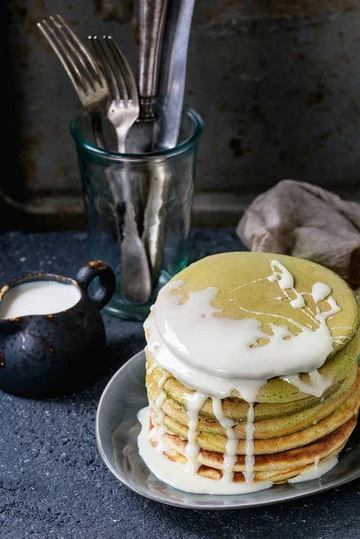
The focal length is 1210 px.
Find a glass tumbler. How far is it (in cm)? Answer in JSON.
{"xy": [140, 207], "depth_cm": 75.1}
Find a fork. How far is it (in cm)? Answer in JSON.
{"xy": [121, 126], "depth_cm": 74.5}
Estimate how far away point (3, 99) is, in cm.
83.0
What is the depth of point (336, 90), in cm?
83.0
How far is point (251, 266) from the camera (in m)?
0.662
